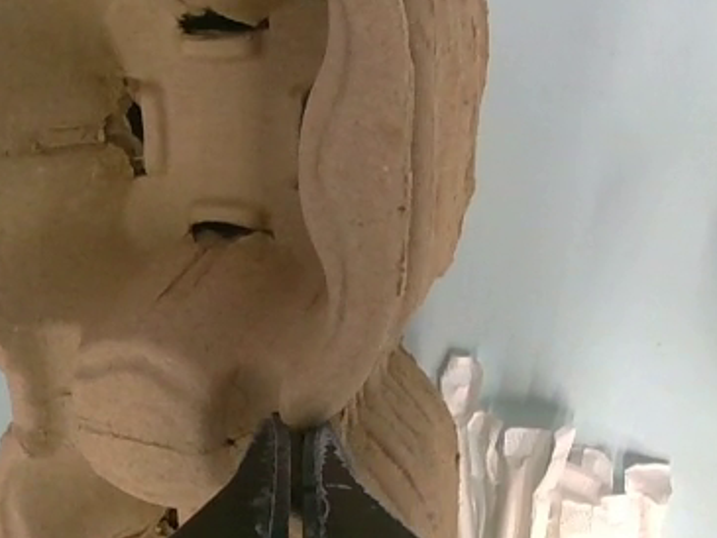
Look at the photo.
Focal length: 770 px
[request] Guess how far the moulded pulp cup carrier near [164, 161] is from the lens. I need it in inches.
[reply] 6.4 in, roughly.
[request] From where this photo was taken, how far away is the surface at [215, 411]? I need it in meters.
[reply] Looks like 0.135 m.
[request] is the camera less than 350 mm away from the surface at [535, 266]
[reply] yes
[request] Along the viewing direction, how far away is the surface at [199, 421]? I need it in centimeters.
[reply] It's 13.5 cm away.
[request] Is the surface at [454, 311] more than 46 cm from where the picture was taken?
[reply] no
